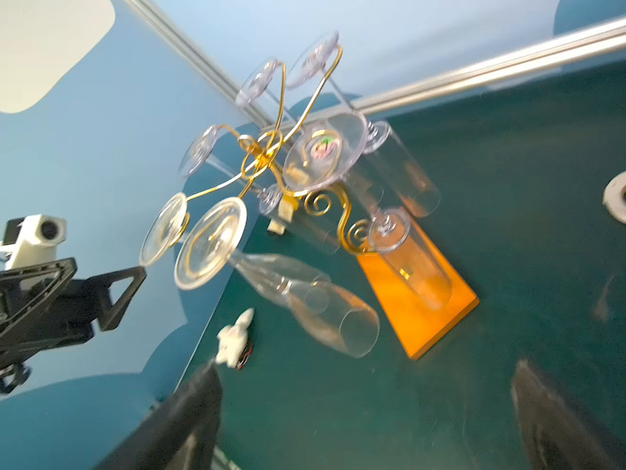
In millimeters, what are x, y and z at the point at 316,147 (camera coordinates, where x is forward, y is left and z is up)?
(238, -4, 63)

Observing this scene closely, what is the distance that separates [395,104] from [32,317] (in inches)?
25.08

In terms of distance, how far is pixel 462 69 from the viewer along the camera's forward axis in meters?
0.54

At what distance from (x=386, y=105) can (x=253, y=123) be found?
477 mm

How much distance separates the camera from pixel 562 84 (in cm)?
46.0

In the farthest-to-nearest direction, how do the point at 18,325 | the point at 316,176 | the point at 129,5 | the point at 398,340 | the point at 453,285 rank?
the point at 129,5 → the point at 398,340 → the point at 453,285 → the point at 18,325 → the point at 316,176

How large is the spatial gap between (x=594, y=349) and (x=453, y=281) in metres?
0.17

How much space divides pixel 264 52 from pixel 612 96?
0.71m

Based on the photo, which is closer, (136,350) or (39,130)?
(39,130)

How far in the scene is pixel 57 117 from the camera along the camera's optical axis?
2.362 feet

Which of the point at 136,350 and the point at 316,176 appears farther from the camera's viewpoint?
the point at 136,350

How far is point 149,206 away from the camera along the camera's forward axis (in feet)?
2.75

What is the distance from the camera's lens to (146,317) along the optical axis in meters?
0.86

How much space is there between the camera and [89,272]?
0.78 meters

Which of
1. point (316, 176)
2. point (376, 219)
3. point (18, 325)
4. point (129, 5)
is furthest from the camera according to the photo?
point (129, 5)

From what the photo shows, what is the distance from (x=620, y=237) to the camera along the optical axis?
0.34 metres

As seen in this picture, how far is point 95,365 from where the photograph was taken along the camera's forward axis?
80.1 cm

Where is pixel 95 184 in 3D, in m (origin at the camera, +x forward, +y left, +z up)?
(0.771, 0.464, 0.109)

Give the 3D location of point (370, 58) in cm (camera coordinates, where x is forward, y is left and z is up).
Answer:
(63.8, -12.5, 35.4)

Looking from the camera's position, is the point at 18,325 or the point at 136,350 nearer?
the point at 18,325

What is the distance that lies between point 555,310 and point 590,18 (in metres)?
0.41

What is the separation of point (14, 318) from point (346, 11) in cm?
61.2

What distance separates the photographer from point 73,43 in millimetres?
723
